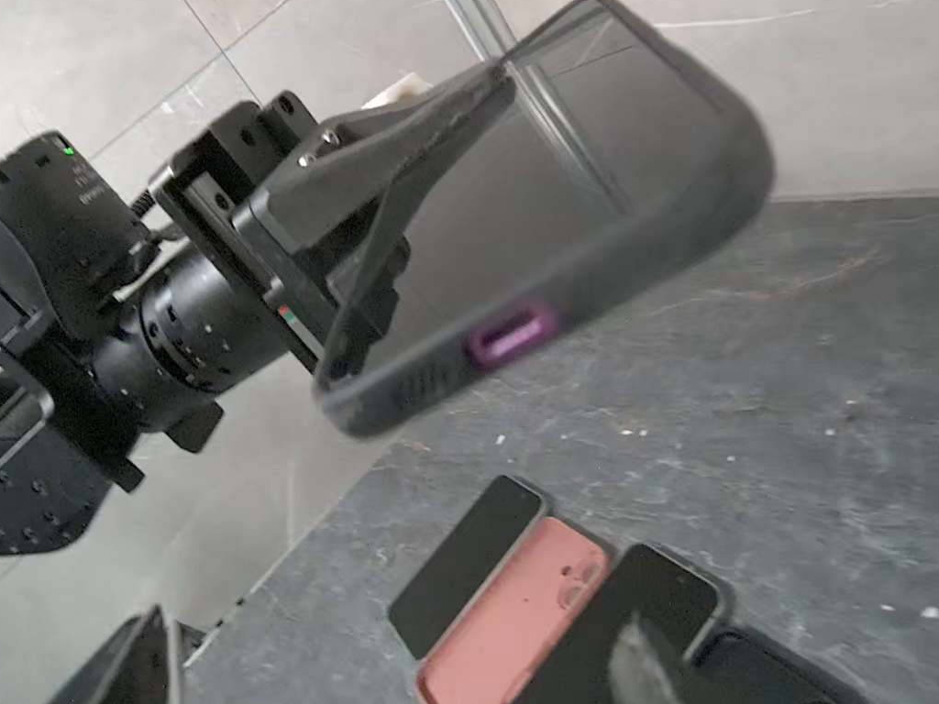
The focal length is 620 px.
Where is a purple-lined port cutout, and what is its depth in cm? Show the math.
Position in the image: (502, 342)
Edge pixels: (471, 356), (553, 315)
Span in the image = sqrt((553 - 471)^2 + (356 - 315)^2) = 92 px
Physical span ≈ 1.2 cm
Depth = focal length * physical span / span in the image = 620 * 1.2 / 92 = 8.1 cm
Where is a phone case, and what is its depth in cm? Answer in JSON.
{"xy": [496, 643], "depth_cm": 41.5}
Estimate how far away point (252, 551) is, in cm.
75.3
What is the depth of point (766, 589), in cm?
33.6
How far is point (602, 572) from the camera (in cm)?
39.9
